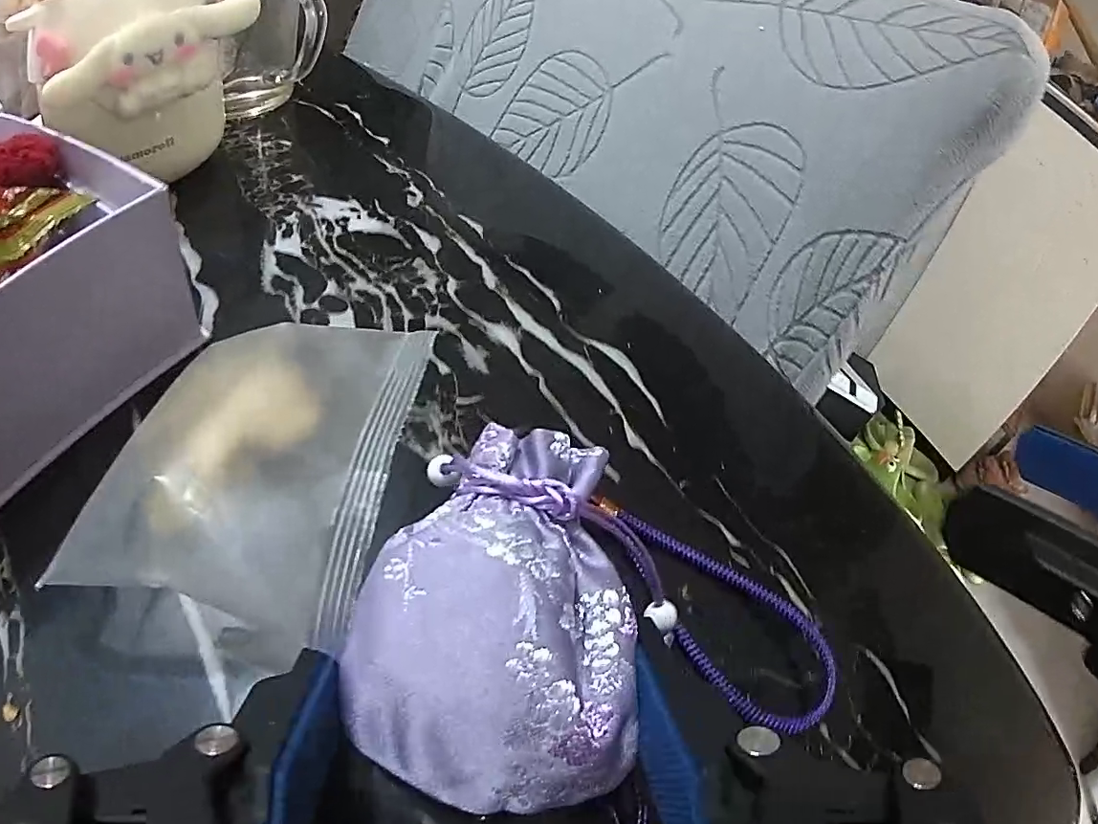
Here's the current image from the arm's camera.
Question: Reading the picture as a north-up map, is the lilac brocade drawstring pouch further north than the cream cartoon-dog kettle?
a: no b: yes
Answer: a

Question: Filling the blank in 'the cream cartoon-dog kettle is to the ___ of the lilac brocade drawstring pouch', which word makes it true, left or right?
a: right b: left
Answer: b

Question: If a crop box centered on the lilac brocade drawstring pouch were slid until it was centered on the cream cartoon-dog kettle, would it slide left or right?
a: right b: left
Answer: b

